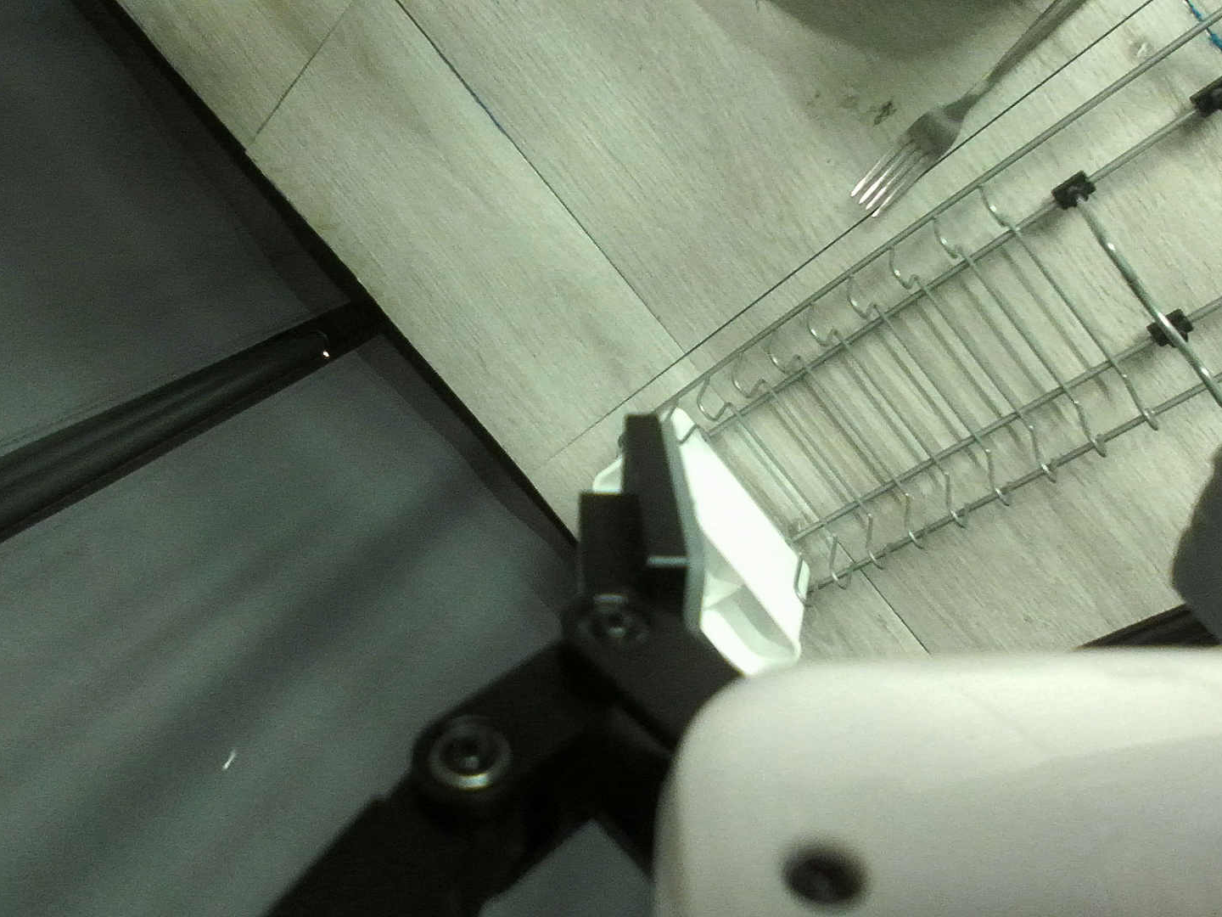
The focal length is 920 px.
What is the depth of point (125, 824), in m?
0.42
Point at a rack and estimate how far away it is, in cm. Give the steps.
Pixel: (921, 393)
Opposite edges: (958, 192), (1126, 432)
Apparent span = √((1126 − 958)² + (432 − 192)²) = 293 px
True span ≈ 16.6 cm
Depth = focal length × true span / apparent span = 920 × 16.6 / 293 = 52.1 cm
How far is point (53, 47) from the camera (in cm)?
65.2
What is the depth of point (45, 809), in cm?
40.6
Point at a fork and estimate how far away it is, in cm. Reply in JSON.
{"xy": [927, 141], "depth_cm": 49.4}
